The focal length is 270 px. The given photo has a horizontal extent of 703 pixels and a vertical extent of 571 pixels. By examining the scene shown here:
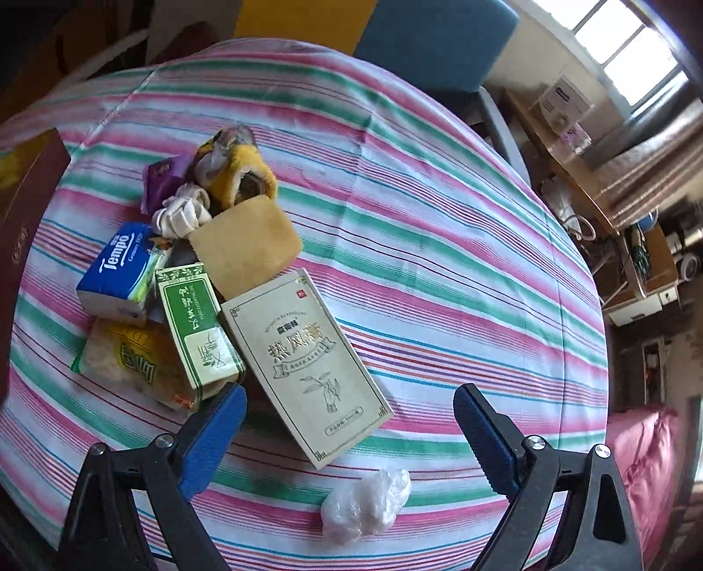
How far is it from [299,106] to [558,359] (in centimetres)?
44.1

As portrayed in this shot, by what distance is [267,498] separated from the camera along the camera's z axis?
0.138 meters

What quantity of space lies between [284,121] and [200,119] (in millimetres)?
98

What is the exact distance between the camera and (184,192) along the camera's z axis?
14.7cm

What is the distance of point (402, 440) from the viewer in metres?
0.180

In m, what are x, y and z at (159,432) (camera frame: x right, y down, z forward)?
(-0.123, 0.081, 0.130)

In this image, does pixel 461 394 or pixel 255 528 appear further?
pixel 255 528

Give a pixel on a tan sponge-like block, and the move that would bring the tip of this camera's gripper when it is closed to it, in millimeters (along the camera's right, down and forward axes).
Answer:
[246,245], offset (-64, -74, 26)

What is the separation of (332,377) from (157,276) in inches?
4.30

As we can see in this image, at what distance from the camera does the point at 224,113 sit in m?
0.220

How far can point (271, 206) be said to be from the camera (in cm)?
16.9

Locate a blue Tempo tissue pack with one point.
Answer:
(117,268)

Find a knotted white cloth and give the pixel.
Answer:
(182, 215)

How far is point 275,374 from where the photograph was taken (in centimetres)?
12.4

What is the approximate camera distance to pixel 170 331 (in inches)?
4.43

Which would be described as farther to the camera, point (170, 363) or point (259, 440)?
point (259, 440)

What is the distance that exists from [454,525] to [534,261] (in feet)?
1.094

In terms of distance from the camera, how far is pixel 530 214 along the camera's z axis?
0.339 meters

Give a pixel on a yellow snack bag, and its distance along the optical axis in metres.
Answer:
(131,364), 0.120 metres

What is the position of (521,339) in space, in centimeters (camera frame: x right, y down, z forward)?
(18.9, 3.5, 25.2)

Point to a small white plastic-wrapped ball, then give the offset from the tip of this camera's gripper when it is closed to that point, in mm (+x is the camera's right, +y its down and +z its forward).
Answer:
[364, 504], offset (8, 81, 0)

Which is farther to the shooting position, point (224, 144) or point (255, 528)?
point (224, 144)

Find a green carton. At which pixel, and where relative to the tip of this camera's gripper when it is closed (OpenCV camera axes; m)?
[197,330], offset (-0.076, -0.025, -0.011)
